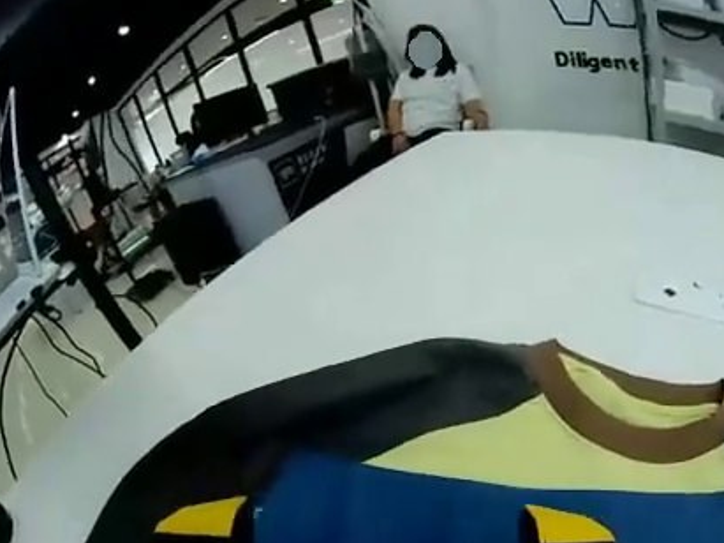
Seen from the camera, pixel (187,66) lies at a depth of 395.6 cm.
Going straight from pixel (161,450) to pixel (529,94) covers 249.7 cm.
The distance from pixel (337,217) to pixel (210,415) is 36.8 cm.
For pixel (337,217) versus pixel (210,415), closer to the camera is pixel (210,415).
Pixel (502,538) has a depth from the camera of 12.0 cm.
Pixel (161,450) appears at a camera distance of 17.6 cm.
